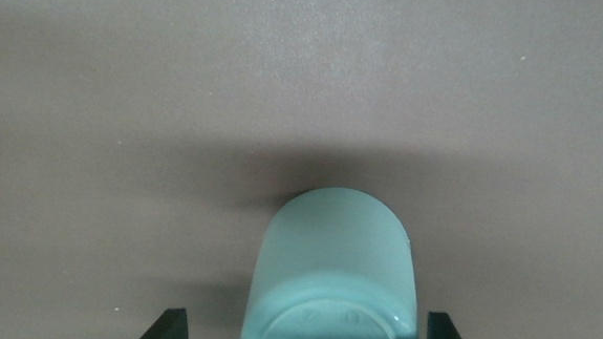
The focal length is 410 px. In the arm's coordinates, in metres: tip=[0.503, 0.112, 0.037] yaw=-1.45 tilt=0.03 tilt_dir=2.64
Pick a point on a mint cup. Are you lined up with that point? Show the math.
Mint cup: pixel (330, 315)
Spot straight below the gripper: (311, 321)
Offset right in the image ~ 0.010 m
Offset up in the image ~ 0.024 m
Image right, in the arm's axes = (cos(yaw), sin(yaw)) = (cos(-1.45), sin(-1.45)) = (0.121, -0.993)
Image up, in the arm's axes = (-sin(yaw), cos(yaw)) = (0.993, 0.121)
Move = offset right * image right + offset up * image up = 0.010 * (0.121, -0.993) + 0.024 * (0.993, 0.121) = (0.025, -0.007) m
New position = tip + move = (0.503, 0.112) + (0.025, -0.007) = (0.528, 0.105) m
Length of the move = sqrt(0.025**2 + (-0.007)**2) = 0.026 m
Lined up (within 0.02 m)? 0.026 >= 0.02, so no
